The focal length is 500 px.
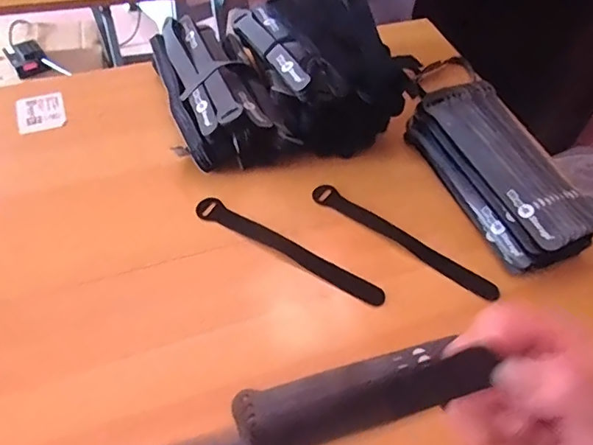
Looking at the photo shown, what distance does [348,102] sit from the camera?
1.590 ft

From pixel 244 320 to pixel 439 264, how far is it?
0.188 metres

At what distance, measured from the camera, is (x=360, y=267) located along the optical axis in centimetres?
46.1

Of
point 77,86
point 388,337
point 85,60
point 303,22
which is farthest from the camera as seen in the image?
point 85,60

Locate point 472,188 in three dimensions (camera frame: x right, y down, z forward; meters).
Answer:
(0.173, -0.034, 0.494)

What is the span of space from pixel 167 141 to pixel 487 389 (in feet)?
1.389

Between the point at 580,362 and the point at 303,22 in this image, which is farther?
the point at 303,22

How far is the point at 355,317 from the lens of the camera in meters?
0.437

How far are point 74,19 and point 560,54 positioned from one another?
4.069ft

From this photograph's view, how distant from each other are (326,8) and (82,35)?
0.834 meters

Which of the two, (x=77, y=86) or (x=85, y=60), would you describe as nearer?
(x=77, y=86)

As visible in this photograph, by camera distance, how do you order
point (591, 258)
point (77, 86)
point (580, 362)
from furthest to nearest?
1. point (77, 86)
2. point (591, 258)
3. point (580, 362)

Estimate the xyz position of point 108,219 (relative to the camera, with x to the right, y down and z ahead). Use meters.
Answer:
(-0.179, -0.002, 0.480)

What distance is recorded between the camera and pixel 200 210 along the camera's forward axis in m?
0.492

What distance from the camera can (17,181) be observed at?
19.44 inches

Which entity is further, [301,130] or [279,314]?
[301,130]

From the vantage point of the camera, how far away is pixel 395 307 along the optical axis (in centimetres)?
44.0

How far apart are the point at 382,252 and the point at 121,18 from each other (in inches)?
51.83

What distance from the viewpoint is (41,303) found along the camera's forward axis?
417 mm

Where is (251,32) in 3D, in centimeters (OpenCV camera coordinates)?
(-5.1, -21.5, 57.0)

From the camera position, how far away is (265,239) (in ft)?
1.562

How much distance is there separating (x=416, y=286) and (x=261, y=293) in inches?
5.49

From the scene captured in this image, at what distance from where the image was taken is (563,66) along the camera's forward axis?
1377mm
